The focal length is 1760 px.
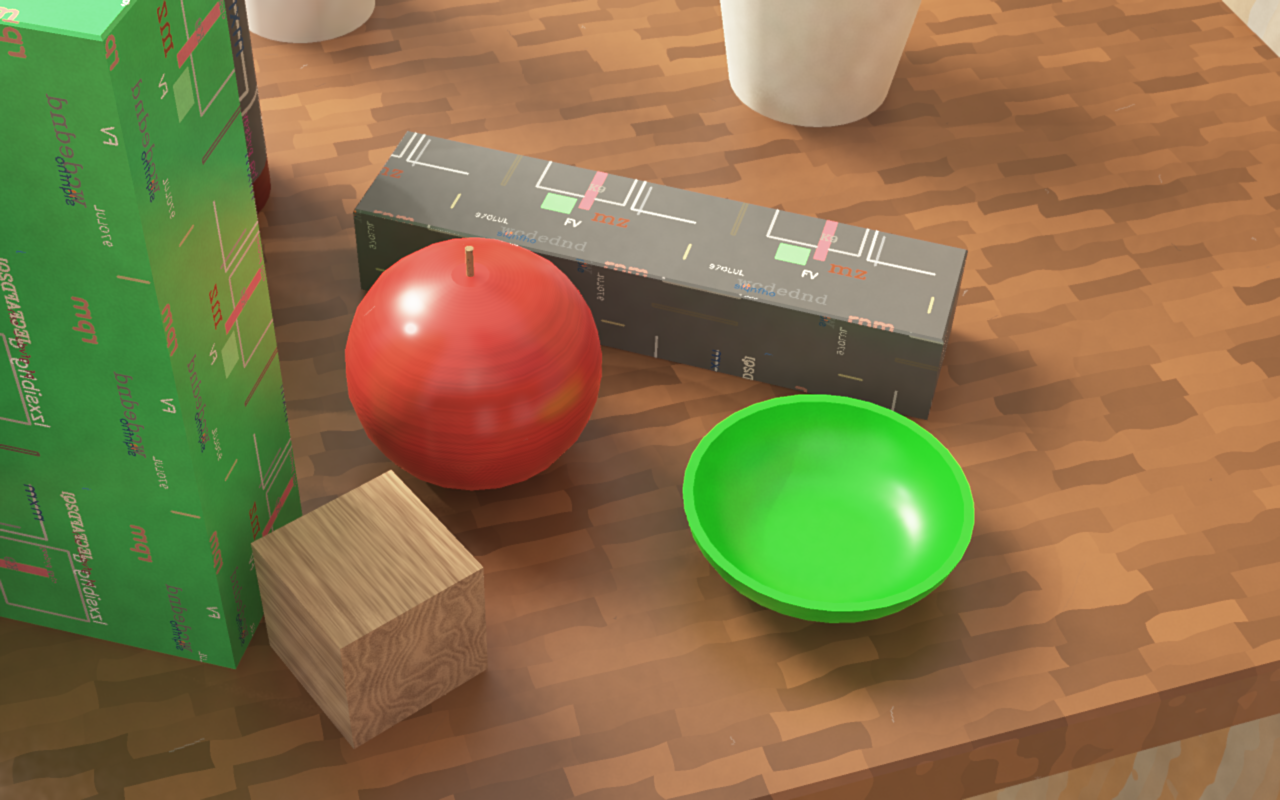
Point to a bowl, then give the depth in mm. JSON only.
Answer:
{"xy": [827, 507], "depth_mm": 563}

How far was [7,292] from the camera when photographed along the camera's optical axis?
42.4 cm

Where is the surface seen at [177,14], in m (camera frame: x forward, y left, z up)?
(0.395, 0.104, 0.086)

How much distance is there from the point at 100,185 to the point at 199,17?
0.05 m

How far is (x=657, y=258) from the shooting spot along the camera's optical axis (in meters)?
0.60

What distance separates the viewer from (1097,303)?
644mm

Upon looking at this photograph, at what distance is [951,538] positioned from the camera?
538 mm

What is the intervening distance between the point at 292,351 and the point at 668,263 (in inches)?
5.30

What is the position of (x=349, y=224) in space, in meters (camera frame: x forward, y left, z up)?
(0.662, 0.109, 0.066)

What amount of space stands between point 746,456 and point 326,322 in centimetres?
16.2

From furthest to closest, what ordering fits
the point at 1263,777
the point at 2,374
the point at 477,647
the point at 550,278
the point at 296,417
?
the point at 1263,777 → the point at 296,417 → the point at 550,278 → the point at 477,647 → the point at 2,374

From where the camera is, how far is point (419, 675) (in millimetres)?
497

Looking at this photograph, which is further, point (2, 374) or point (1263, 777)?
point (1263, 777)

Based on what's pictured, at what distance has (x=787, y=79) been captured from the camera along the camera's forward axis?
0.70 m

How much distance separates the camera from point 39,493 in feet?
1.57

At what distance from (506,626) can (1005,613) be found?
152 mm

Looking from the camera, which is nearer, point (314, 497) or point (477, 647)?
point (477, 647)

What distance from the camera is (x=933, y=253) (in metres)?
0.60
